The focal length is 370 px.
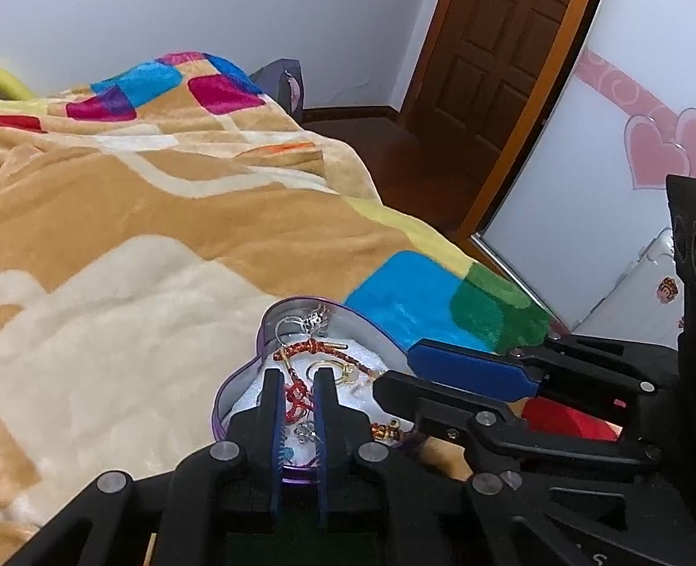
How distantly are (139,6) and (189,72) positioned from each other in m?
0.751

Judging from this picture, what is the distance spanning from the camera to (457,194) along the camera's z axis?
1.693 meters

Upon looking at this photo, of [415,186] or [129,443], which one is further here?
[415,186]

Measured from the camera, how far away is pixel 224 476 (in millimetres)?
68

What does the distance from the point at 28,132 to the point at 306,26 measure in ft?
4.537

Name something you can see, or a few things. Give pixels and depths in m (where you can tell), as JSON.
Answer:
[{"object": "heart-shaped tin", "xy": [241, 381], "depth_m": 0.149}, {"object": "red knotted cord", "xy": [295, 396]}]

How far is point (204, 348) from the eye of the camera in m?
0.187

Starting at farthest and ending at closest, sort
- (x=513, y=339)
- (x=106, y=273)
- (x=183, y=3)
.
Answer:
1. (x=183, y=3)
2. (x=513, y=339)
3. (x=106, y=273)

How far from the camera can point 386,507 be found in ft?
0.208

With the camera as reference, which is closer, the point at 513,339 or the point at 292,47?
the point at 513,339

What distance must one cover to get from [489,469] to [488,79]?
6.289 ft

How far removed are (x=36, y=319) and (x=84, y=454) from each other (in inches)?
3.46

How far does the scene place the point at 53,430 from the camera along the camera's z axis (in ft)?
0.406

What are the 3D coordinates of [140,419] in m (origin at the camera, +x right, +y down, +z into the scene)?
(-0.098, 0.066, 0.147)

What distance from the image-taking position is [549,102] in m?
0.869

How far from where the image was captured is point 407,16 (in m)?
1.596

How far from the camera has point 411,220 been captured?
1.106ft

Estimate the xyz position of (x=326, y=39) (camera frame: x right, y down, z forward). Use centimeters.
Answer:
(-6.4, -112.5, 144.1)
